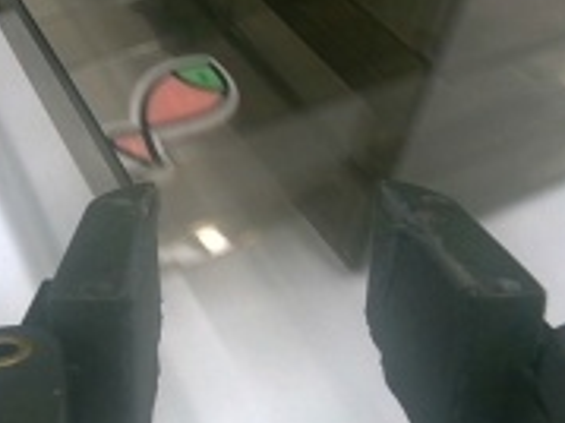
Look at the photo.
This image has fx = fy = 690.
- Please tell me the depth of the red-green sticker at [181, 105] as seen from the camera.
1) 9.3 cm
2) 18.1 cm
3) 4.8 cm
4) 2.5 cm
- 2)
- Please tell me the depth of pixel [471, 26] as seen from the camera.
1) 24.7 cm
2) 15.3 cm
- 2)
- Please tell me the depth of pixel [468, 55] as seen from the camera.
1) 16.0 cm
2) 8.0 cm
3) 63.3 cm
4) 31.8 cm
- 1)
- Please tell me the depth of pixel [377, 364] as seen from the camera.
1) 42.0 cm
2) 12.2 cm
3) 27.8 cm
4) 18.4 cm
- 4)
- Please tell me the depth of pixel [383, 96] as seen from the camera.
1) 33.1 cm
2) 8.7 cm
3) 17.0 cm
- 3)
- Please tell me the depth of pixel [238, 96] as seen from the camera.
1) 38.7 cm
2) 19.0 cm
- 2)
